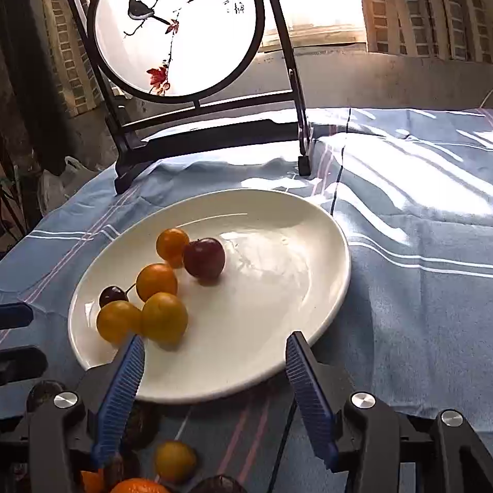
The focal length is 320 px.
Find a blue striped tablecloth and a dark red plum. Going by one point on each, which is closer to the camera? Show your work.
Blue striped tablecloth: at (473, 294), depth ≈ 19.9 cm
Dark red plum: at (204, 258), depth ≈ 28.6 cm
Depths: 19.9 < 28.6
Closer: blue striped tablecloth
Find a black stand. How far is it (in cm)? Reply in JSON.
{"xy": [178, 20], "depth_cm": 40.2}
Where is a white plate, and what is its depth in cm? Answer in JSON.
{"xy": [282, 299], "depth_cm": 25.3}
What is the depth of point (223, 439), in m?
0.181
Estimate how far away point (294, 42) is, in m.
0.917
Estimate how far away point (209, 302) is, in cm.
27.8
